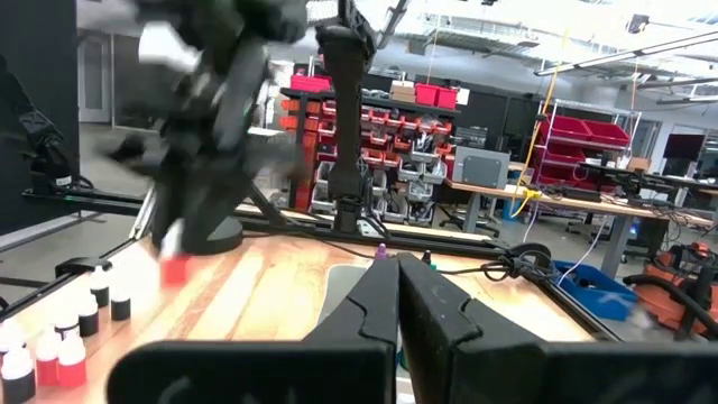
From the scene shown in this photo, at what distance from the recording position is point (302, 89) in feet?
7.993

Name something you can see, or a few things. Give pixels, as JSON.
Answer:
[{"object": "red bottle", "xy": [174, 269]}]

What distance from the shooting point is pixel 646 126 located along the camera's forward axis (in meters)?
4.641

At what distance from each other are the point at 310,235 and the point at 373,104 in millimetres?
1652

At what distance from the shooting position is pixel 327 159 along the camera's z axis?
7.806ft

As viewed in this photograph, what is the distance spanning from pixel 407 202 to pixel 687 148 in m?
2.944

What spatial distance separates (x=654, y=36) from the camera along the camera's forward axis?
4.119m

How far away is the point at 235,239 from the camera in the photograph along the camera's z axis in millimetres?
642

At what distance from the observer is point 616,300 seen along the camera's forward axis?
2323 mm

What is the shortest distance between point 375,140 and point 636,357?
227.5 cm

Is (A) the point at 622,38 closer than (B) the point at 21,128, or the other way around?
(B) the point at 21,128

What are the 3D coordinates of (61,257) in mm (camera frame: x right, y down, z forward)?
(-1899, 338, 2285)

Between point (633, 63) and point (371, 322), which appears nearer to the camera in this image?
point (371, 322)

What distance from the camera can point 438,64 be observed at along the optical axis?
4.741 metres

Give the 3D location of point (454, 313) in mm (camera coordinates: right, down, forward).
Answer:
(18, 21, 68)

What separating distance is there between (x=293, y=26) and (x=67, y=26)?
123.27 inches

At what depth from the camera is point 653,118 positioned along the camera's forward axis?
15.192 ft

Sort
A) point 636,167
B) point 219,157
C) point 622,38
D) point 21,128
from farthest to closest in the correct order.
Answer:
point 622,38 → point 636,167 → point 21,128 → point 219,157
